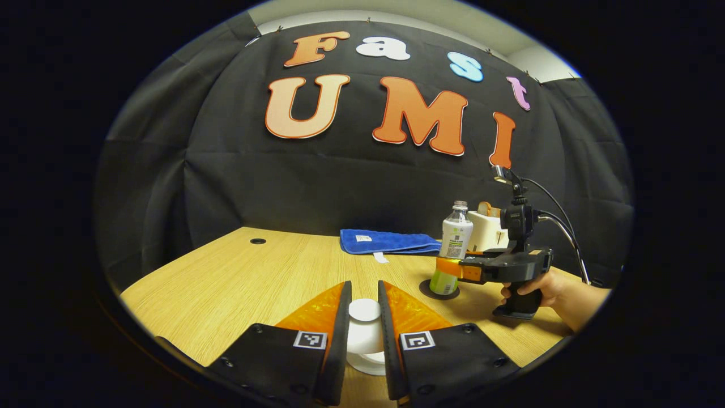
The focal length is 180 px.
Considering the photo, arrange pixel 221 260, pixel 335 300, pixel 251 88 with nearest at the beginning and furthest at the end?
pixel 335 300 → pixel 221 260 → pixel 251 88

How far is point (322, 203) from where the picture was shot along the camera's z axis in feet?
2.138

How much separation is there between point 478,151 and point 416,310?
28.38 inches

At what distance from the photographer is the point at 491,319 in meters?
0.208

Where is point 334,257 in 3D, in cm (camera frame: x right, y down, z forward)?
(-8.3, 16.6, 50.6)

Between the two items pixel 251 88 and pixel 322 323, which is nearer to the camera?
pixel 322 323

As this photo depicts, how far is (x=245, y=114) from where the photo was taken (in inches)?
19.80

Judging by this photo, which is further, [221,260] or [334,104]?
[334,104]

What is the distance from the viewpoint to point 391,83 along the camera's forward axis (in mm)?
528

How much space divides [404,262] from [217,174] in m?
0.754

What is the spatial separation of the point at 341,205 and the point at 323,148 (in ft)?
0.792

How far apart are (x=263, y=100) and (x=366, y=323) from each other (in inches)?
30.91

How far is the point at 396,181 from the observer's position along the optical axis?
64.1 centimetres

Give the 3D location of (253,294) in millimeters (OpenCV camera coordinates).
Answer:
(-203, 184, 255)

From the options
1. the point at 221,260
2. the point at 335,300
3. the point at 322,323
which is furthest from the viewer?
the point at 221,260

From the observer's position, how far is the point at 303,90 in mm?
518

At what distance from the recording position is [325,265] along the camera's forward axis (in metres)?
0.451

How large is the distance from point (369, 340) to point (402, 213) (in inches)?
24.23

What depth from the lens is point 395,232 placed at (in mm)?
696

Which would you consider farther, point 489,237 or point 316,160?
point 316,160

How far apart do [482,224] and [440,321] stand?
532 millimetres

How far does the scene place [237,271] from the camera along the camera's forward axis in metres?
0.319

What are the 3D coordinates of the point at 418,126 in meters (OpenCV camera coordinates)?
(0.202, -0.331, 0.574)
